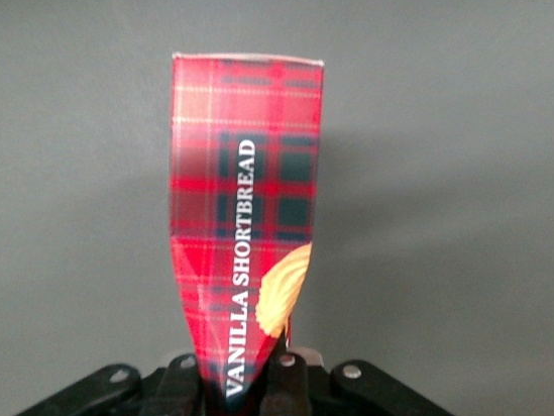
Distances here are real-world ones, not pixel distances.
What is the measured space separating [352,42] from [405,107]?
0.218ft

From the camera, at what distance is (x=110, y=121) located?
1.026 ft

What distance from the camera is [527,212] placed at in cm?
33.0

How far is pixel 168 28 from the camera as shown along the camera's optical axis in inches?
11.93

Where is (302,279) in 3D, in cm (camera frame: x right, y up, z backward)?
(0.6, -1.8, -10.0)

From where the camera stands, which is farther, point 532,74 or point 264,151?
point 532,74

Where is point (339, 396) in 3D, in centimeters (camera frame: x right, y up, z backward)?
(1.7, -5.1, -10.6)

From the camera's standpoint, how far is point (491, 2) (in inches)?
11.99

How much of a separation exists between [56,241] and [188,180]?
0.287 metres

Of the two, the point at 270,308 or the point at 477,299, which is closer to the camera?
the point at 270,308

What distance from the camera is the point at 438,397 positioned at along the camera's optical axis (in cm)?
35.4

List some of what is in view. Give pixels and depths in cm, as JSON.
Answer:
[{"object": "box", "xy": [245, 226], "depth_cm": 9.7}]

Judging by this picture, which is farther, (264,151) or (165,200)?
(165,200)

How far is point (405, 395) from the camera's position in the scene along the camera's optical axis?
0.099m

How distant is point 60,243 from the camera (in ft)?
1.074

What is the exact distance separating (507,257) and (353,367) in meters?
0.286

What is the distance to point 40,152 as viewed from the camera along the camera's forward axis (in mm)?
316

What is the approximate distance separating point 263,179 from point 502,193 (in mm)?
300
